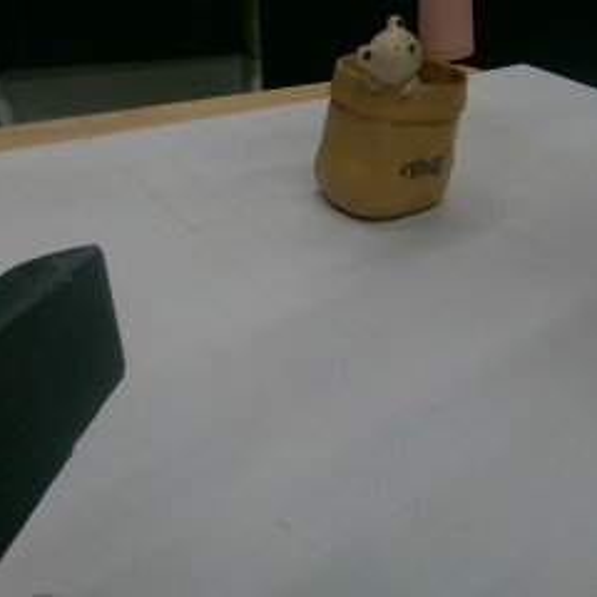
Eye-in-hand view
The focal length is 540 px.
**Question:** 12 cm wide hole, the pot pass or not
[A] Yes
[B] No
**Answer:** A

